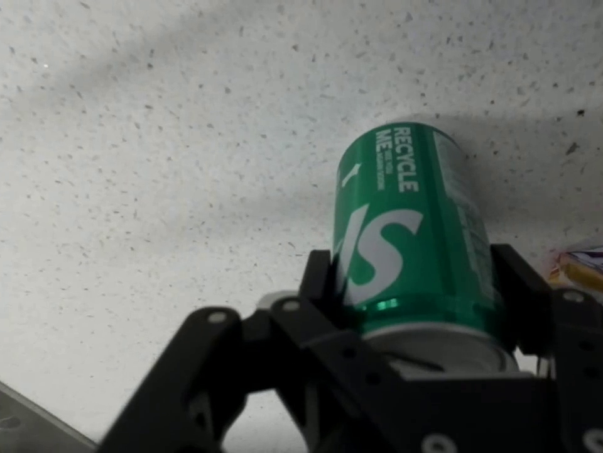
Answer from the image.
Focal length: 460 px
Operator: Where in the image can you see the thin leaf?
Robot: I can't see the thin leaf here.
